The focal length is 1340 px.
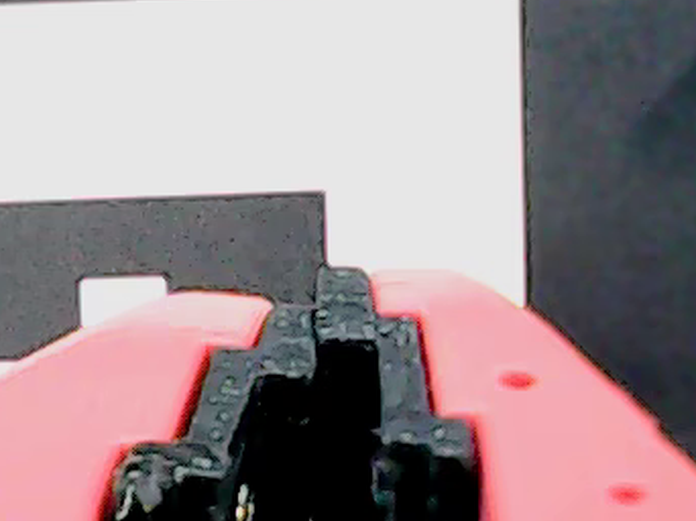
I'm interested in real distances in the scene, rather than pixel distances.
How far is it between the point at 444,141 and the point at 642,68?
11 millimetres

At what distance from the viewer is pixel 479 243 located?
0.073m

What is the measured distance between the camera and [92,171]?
0.241 ft

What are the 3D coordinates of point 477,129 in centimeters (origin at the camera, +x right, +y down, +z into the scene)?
(0.7, -0.7, 7.3)

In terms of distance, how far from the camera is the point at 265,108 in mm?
73

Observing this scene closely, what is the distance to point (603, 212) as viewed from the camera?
0.238 ft

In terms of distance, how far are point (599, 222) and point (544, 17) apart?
0.038 ft

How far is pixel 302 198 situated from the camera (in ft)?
0.241

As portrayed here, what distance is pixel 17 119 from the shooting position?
0.240 ft

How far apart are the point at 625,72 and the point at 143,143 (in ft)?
0.087

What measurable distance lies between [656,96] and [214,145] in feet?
0.079

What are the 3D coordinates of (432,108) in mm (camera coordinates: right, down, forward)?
(5, -8, 73)

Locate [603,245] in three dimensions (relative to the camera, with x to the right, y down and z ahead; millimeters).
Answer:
(14, -1, 73)

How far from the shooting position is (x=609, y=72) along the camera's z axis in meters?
0.072

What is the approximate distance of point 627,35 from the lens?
0.237 ft

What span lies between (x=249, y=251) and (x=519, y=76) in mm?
18

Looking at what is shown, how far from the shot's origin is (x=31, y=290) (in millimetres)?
74
